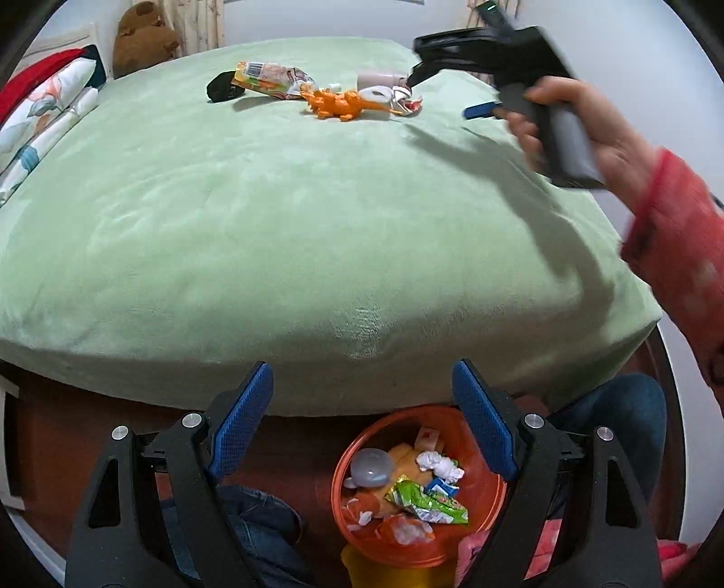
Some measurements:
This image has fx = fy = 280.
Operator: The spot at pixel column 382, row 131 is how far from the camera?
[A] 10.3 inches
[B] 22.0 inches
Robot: A
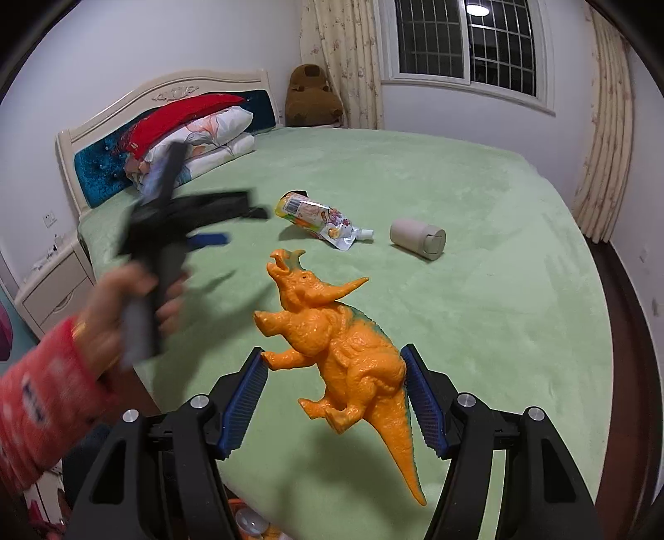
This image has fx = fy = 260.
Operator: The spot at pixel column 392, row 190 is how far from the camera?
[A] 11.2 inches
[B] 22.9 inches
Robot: B
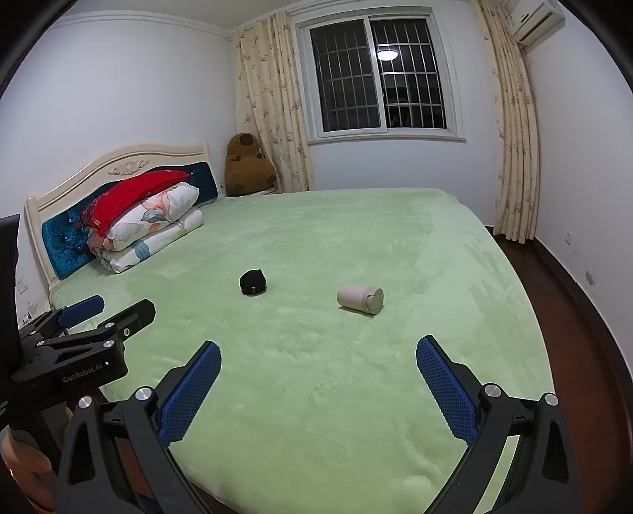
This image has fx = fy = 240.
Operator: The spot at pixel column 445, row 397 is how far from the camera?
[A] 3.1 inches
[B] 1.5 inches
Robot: A
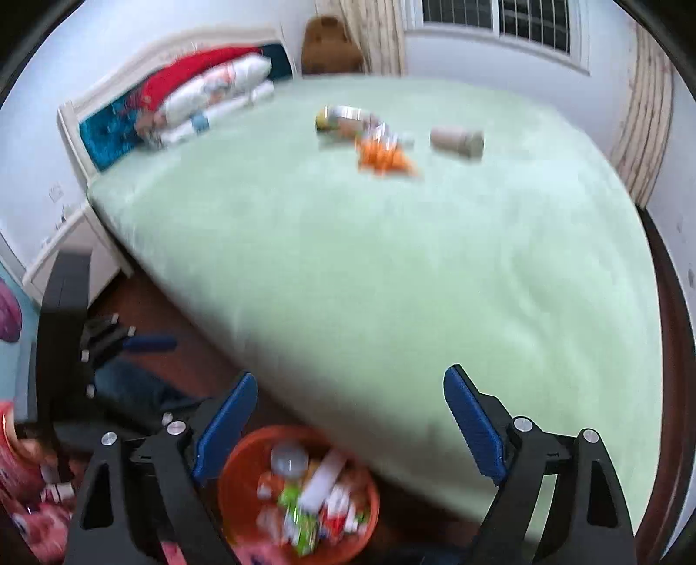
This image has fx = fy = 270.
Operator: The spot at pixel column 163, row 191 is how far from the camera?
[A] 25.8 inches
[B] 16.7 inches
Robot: B
